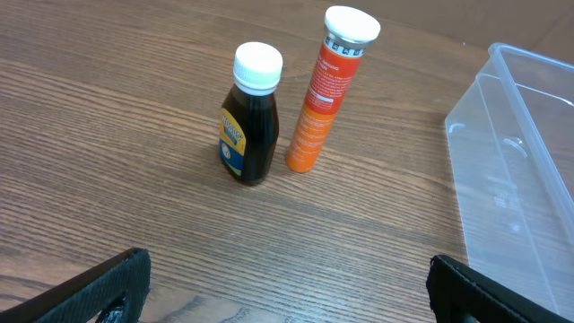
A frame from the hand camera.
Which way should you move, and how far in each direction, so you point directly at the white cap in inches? Jog 0.7 inches left and 1.8 inches up.
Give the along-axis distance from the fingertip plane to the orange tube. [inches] It's 5.1 inches.
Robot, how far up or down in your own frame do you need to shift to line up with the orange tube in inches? The orange tube is 1.1 inches up.
